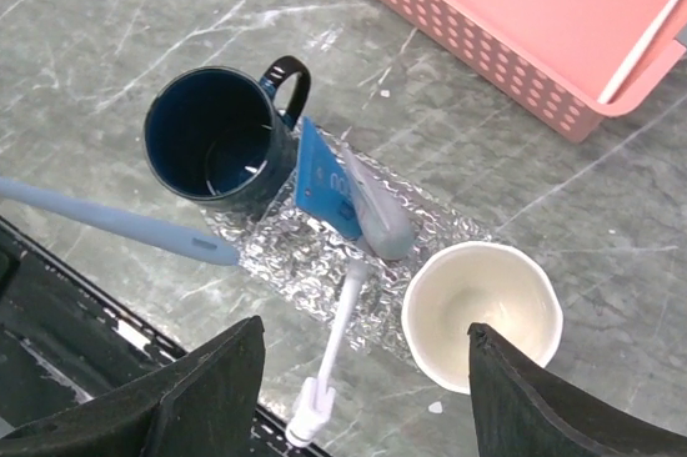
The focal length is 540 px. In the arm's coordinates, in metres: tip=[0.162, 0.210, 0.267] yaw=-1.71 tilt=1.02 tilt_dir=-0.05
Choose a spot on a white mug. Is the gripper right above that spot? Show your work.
White mug: pixel (481, 284)
Where the gripper would land: (412, 336)
Offset right in the picture: about 0.037 m
Offset up in the picture: about 0.031 m
Picture right, in the arm's axes = (cos(yaw), sin(yaw)) = (cos(-1.71), sin(-1.71)) = (-0.139, -0.990)
Picture up, in the arm's axes = (-sin(yaw), cos(yaw)) = (0.990, -0.139)
Move = offset right * picture right + offset up * picture up = 0.037 * (-0.139, -0.990) + 0.031 * (0.990, -0.139) = (0.026, -0.041) m
Target = tip + move = (0.162, 0.210) + (0.026, -0.041) = (0.188, 0.169) m
Length of the move = sqrt(0.026^2 + (-0.041)^2) = 0.049 m
Lined up (within 0.02 m)? 0.049 >= 0.02, so no
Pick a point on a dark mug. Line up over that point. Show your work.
Dark mug: pixel (220, 144)
Where the gripper would land: (412, 336)
Offset right in the picture: about -0.159 m
Offset up in the picture: about 0.149 m
Picture right, in the arm's axes = (cos(yaw), sin(yaw)) = (cos(-1.71), sin(-1.71)) = (-0.139, -0.990)
Picture up, in the arm's axes = (-sin(yaw), cos(yaw)) = (0.990, -0.139)
Move = offset right * picture right + offset up * picture up = -0.159 * (-0.139, -0.990) + 0.149 * (0.990, -0.139) = (0.170, 0.137) m
Target = tip + move = (0.162, 0.210) + (0.170, 0.137) = (0.332, 0.347) m
Length of the move = sqrt(0.170^2 + 0.137^2) = 0.218 m
Lined up to begin with (within 0.02 m)? 0.218 >= 0.02, so no
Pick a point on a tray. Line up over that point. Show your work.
Tray: pixel (543, 25)
Where the gripper would land: (412, 336)
Offset right in the picture: about 0.092 m
Offset up in the picture: about 0.240 m
Picture right, in the arm's axes = (cos(yaw), sin(yaw)) = (cos(-1.71), sin(-1.71)) = (-0.139, -0.990)
Picture up, in the arm's axes = (-sin(yaw), cos(yaw)) = (0.990, -0.139)
Move = offset right * picture right + offset up * picture up = 0.092 * (-0.139, -0.990) + 0.240 * (0.990, -0.139) = (0.225, -0.124) m
Target = tip + move = (0.162, 0.210) + (0.225, -0.124) = (0.387, 0.086) m
Length of the move = sqrt(0.225^2 + (-0.124)^2) = 0.257 m
Lined up to begin with (within 0.02 m)? 0.257 >= 0.02, so no
